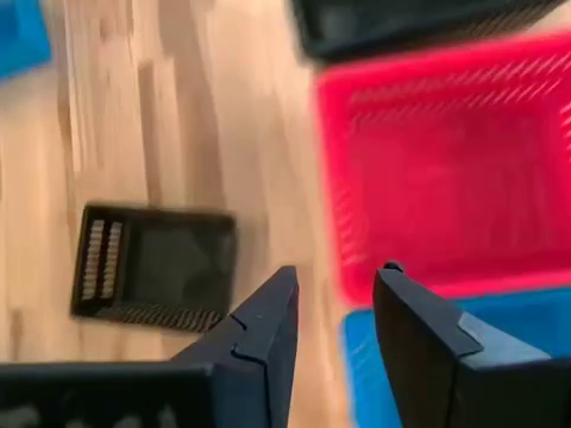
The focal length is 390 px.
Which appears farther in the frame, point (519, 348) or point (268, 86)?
point (268, 86)

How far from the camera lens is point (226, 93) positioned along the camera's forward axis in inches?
16.81

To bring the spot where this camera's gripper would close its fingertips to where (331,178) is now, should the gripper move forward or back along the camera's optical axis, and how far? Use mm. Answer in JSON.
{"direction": "forward", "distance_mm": 74}

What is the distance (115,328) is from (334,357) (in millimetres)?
236

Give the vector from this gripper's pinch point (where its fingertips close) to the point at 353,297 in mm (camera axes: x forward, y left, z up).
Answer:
(66, -16, -19)

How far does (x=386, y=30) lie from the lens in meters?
0.362

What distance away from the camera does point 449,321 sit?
71 millimetres

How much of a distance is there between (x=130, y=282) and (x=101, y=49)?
0.902 ft

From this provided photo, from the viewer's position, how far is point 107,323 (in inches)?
16.43

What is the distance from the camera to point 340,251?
0.581ft

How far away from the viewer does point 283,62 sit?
1.377 feet

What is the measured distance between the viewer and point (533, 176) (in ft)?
0.751

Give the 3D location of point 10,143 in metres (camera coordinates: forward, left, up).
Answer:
(0.467, 0.327, 0.084)

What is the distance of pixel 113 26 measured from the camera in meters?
0.460

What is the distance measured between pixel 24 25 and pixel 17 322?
32.8 centimetres

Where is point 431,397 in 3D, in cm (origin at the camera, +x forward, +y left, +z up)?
(6.9, -2.7, -3.4)

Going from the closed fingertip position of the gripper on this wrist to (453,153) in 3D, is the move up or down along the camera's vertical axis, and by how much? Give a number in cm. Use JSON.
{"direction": "up", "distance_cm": 5.7}

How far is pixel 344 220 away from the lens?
18.8 cm

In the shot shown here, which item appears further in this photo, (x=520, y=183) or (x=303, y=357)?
(x=303, y=357)

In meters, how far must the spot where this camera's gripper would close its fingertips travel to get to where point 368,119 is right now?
0.147

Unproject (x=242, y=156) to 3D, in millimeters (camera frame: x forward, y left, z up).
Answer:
(416, 46, 62)

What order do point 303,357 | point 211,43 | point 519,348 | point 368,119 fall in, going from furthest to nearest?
point 211,43 > point 303,357 > point 368,119 > point 519,348

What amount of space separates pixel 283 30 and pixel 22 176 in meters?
0.347

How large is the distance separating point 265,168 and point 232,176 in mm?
37

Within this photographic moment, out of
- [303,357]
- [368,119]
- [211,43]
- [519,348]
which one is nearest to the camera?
[519,348]

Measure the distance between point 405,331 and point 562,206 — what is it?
0.665 feet

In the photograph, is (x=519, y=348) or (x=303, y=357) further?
(x=303, y=357)
